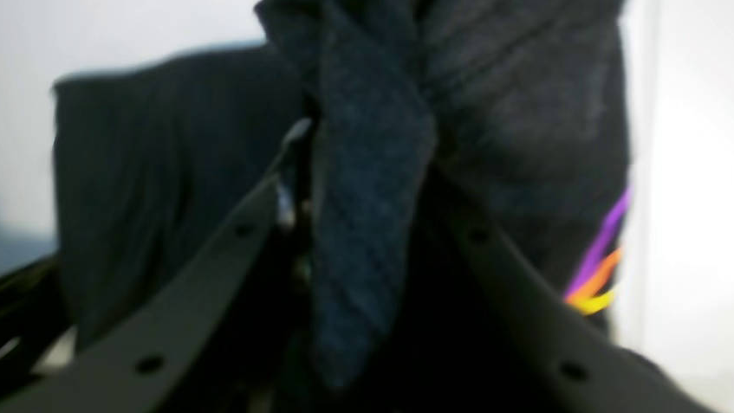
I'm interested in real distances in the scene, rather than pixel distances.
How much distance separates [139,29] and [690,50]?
0.256 meters

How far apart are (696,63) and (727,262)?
0.074 metres

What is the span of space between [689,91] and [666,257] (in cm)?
6.3

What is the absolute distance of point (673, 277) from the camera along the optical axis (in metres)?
0.185

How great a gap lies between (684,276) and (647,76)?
3.05 inches

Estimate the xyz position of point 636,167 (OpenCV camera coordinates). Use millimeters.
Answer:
(103, -15, 182)

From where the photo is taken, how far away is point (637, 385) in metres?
0.056

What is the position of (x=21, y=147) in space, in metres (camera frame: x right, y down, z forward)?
(-0.227, -0.039, 0.305)

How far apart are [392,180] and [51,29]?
0.940ft

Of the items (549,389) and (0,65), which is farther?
(0,65)

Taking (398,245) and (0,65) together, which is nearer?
(398,245)

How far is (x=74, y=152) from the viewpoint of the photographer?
0.258 meters

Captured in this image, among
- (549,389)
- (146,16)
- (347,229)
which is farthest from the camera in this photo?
(146,16)

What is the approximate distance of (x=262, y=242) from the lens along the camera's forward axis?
0.083 m

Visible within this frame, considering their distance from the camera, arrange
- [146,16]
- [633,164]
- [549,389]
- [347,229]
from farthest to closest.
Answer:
1. [146,16]
2. [633,164]
3. [347,229]
4. [549,389]

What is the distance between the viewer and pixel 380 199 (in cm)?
8.7

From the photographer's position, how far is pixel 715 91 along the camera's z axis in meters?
0.169

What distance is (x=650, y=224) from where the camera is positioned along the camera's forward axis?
0.606 feet

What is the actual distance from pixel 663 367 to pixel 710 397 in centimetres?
2.0

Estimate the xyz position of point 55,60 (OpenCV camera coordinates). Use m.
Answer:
(-0.187, -0.088, 0.279)

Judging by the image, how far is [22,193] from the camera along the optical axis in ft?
1.026

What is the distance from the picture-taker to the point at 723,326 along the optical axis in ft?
0.600

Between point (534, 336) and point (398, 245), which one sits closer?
point (534, 336)
